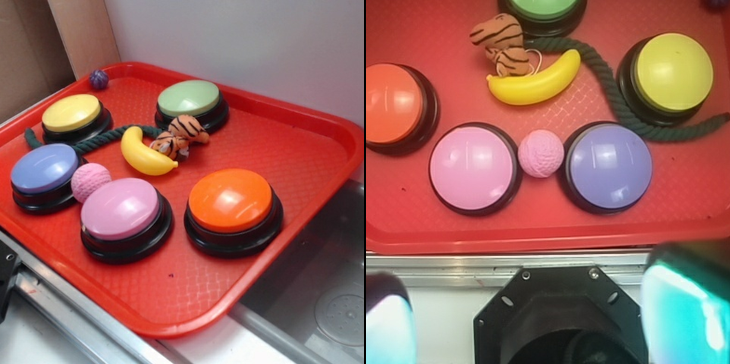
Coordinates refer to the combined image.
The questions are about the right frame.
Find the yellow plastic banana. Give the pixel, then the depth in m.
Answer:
(535,80), 0.273 m

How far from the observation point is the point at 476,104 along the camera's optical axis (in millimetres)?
290

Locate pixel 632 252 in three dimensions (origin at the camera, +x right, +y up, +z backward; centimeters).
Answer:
(7.9, -6.5, -29.0)

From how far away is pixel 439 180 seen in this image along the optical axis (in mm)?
256

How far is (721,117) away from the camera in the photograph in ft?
0.983

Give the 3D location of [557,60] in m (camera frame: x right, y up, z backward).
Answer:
(0.009, 0.111, -0.281)

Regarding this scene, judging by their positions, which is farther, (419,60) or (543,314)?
(419,60)

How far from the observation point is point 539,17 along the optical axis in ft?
0.890

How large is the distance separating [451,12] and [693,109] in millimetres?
249

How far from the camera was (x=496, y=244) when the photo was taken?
0.275 metres

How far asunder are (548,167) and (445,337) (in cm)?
18.3

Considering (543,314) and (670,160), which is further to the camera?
(670,160)

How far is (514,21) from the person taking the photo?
0.857 feet

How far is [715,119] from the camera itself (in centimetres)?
29.8

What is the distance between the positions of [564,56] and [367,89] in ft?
0.585

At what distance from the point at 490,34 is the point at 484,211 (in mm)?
151

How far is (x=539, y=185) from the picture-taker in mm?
288
